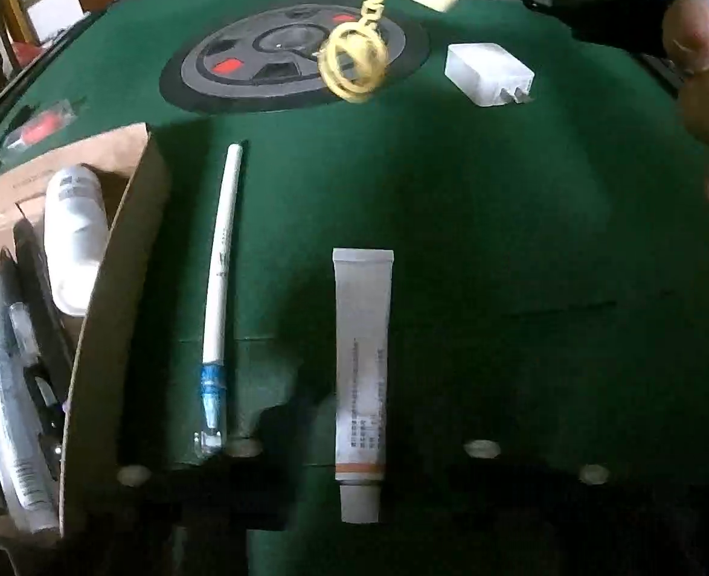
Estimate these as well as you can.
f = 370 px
the spot at (159,403) distance to camera: 0.125 m
foreground pick, the spot at (227,282) vs the spot at (157,527): the spot at (157,527)
the spot at (471,64) z-depth: 0.197 m
the spot at (115,69) distance from lens: 0.274 m
the spot at (258,169) z-depth: 0.183 m
true distance the spot at (159,403) to the spot at (258,169): 0.124 m
the spot at (591,448) camera distance: 0.112 m
